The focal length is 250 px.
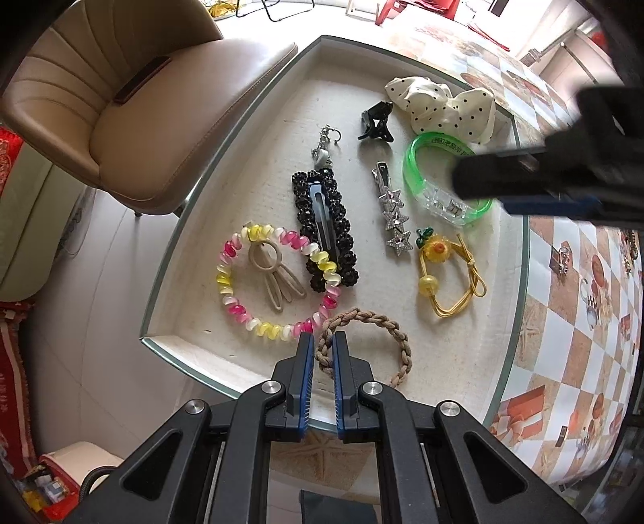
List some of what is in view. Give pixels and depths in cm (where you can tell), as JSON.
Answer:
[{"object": "silver star clip", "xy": [392, 214], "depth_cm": 15.1}, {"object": "pink-yellow spiral tie", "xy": [274, 282]}, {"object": "green bangle", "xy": [426, 181]}, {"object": "braided brown hair tie", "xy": [370, 343]}, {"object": "black beaded barrette", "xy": [325, 226], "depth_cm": 14.4}, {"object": "polka-dot scrunchie", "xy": [442, 107], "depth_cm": 13.9}]

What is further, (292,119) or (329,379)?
(292,119)

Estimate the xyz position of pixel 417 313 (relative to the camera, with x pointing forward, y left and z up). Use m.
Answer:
(0.148, -0.059, -0.024)

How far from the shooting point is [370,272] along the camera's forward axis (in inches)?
5.90

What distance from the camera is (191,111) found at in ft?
1.011

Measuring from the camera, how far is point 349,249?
0.472 ft

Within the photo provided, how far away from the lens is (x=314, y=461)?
12.9cm

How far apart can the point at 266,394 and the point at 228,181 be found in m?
0.128

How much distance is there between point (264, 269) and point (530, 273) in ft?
0.721

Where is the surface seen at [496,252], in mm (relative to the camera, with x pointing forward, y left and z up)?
(162, -136, 18)

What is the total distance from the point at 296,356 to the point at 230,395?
41 millimetres

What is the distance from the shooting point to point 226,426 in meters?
0.064

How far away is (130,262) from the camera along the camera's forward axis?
0.699m

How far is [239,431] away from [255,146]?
17.2 centimetres

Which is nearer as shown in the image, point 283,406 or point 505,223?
point 283,406

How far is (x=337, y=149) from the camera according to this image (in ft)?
0.536

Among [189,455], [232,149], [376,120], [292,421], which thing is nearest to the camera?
[189,455]

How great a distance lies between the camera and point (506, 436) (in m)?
0.137
